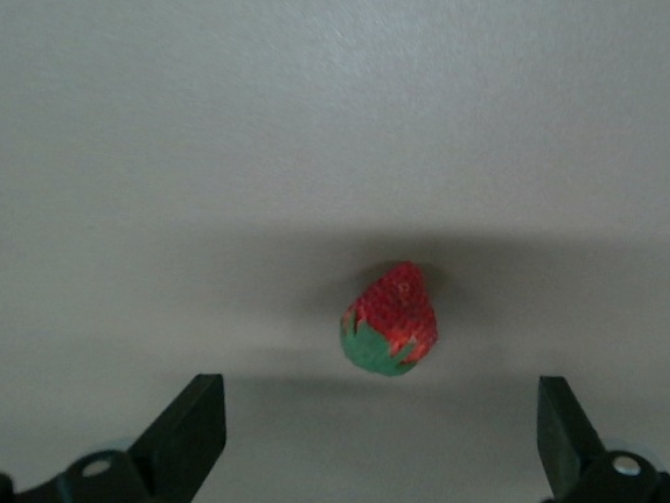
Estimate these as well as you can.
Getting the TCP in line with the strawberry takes 0.2 centimeters right and 1.9 centimeters up.
